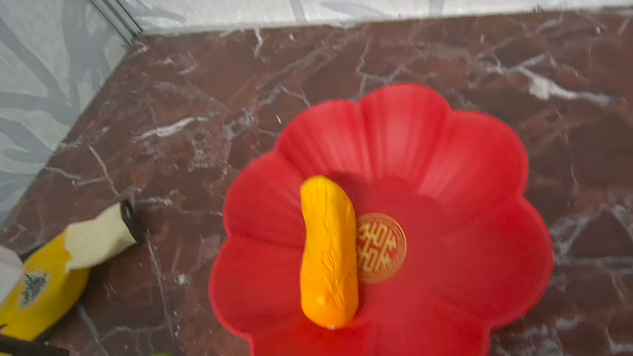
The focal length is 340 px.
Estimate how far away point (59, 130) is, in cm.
61.1
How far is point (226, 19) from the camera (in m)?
0.572
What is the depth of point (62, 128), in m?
0.615
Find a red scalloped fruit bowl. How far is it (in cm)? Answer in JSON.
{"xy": [430, 166], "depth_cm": 30.0}
